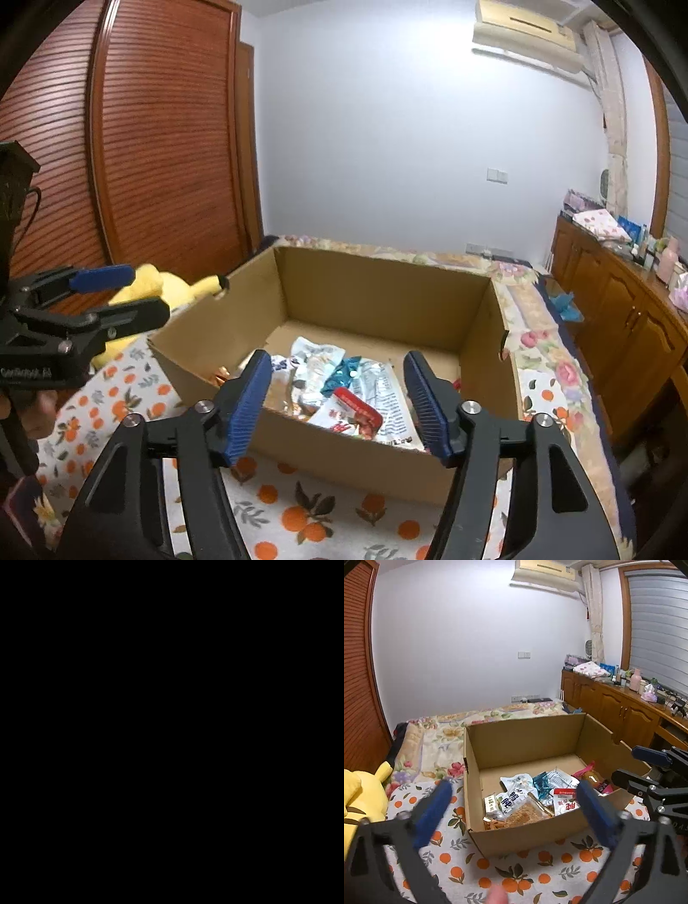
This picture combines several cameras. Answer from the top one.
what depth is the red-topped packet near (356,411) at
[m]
Roughly 0.24 meters.

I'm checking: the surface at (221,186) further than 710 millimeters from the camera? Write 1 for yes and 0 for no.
1

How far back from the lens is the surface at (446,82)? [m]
Estimated at 1.34 meters.

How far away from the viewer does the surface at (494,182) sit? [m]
1.59 meters from the camera.

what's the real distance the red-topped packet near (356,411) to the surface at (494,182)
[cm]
Roughly 198 centimeters in a straight line.

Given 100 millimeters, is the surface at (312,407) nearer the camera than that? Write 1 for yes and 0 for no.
0

